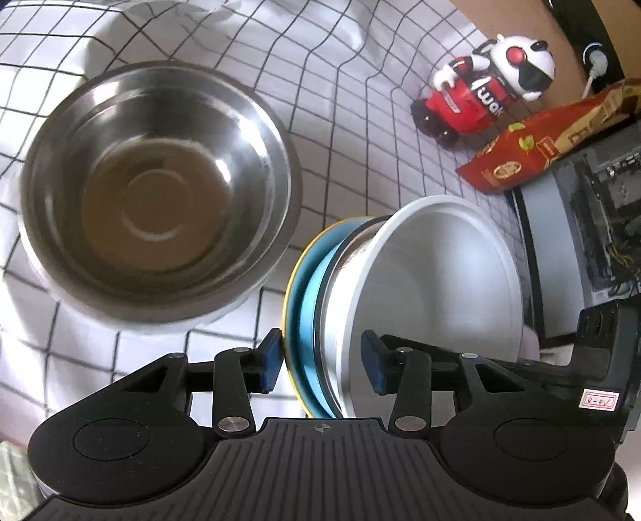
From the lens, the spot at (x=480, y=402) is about 61 mm away.
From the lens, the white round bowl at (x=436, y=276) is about 166 mm away.
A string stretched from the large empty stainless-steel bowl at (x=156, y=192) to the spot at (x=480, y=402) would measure 215 mm.
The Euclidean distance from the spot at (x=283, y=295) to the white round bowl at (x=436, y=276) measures 116 mm.
